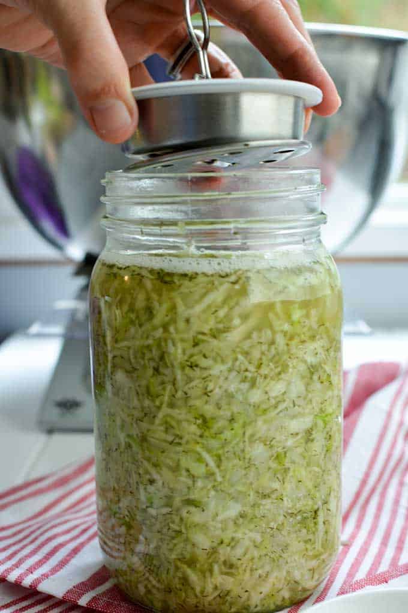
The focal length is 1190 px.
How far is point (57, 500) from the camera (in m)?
0.60
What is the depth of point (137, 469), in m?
0.47
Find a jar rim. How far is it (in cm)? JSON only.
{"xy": [211, 184], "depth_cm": 46.4}
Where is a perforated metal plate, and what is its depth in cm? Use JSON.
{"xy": [222, 157], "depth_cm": 45.6}
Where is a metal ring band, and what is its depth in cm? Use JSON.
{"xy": [183, 56], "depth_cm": 54.7}
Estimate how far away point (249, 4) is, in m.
0.52
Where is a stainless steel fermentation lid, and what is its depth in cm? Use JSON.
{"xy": [219, 122], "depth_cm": 43.1}
